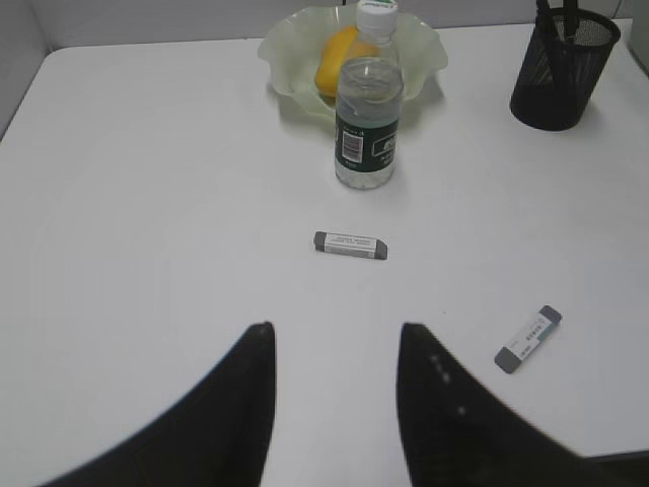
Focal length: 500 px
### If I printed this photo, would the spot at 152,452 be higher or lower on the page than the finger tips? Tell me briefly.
The spot at 152,452 is lower in the photo.

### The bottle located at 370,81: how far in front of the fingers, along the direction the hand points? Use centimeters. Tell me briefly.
Still 32.6 cm.

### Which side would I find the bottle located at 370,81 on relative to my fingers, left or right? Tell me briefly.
Looks like right.

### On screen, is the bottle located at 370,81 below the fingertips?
No.

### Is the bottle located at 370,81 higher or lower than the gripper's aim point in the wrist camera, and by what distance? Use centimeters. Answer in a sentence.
Moving 3.8 cm up aligns it.

